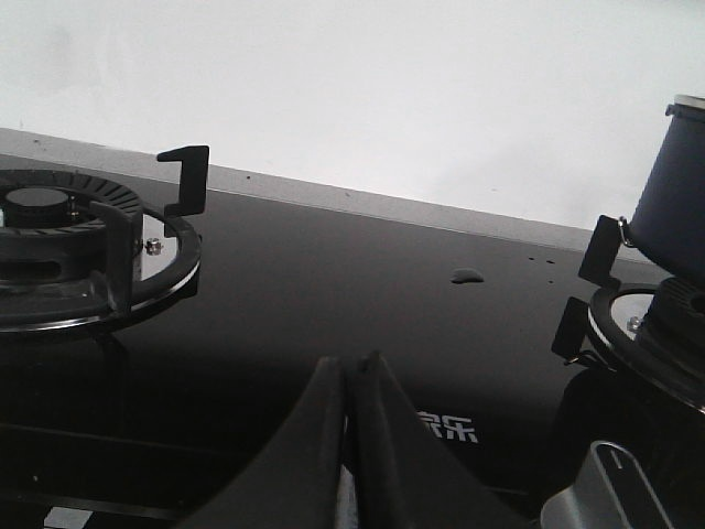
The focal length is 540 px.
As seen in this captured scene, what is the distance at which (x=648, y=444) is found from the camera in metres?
0.257

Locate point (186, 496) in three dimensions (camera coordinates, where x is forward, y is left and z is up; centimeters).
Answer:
(18.7, 5.7, -8.6)

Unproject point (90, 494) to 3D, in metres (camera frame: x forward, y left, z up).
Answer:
(0.181, 0.087, -0.083)

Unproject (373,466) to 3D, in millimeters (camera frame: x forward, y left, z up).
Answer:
(73, -3, -30)

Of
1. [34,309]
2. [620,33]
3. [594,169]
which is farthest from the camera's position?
[594,169]

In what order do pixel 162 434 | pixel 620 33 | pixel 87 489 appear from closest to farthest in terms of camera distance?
pixel 87 489 < pixel 162 434 < pixel 620 33

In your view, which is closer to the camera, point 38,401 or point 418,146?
point 38,401

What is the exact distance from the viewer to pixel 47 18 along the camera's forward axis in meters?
0.508

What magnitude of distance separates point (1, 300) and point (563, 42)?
506 millimetres

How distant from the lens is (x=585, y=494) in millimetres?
214

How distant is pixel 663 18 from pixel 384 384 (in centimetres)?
57.2

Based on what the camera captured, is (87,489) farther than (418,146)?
No

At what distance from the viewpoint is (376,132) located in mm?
557

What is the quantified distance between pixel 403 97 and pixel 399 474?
1.677 feet

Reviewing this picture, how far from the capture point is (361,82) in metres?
0.536

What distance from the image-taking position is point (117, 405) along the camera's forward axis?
0.221 m

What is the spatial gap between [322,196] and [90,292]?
0.287 m

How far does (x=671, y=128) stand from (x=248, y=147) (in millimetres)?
381

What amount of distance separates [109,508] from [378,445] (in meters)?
0.145

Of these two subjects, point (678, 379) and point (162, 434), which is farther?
point (678, 379)

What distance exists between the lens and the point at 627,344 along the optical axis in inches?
13.02

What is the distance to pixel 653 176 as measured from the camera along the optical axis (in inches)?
13.06

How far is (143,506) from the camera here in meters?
0.180
